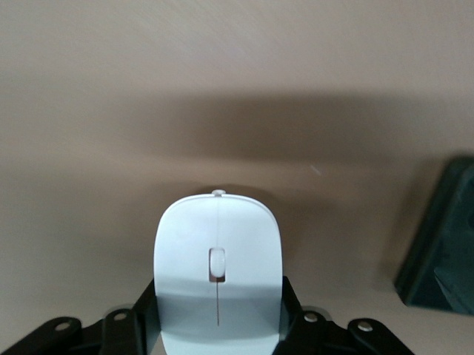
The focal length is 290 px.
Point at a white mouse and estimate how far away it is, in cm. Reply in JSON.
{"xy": [219, 271], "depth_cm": 13.0}
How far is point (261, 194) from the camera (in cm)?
14.6
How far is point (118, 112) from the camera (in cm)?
13.5
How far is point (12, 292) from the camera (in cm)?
18.4
